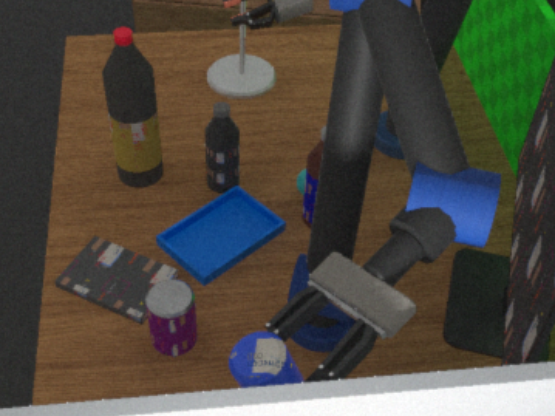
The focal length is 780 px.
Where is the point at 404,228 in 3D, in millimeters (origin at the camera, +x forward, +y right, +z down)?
(900, 145, 23)

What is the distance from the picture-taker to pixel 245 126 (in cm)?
163.6

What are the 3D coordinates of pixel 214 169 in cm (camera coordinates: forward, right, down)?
(145.4, -11.7, -7.1)

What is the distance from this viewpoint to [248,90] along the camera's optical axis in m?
1.692

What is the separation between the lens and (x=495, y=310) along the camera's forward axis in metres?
1.305

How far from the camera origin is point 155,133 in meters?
1.434

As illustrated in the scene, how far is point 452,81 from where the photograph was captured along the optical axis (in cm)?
177.0

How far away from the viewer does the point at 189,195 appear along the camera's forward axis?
4.875 ft

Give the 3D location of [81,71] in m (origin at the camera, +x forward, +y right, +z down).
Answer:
(1.749, -0.435, -0.300)

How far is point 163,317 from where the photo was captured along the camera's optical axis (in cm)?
115.3

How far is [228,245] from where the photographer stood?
54.98 inches

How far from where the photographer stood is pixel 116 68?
1324mm

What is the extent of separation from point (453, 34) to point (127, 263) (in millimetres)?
702

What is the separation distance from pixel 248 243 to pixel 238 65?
51.8 centimetres
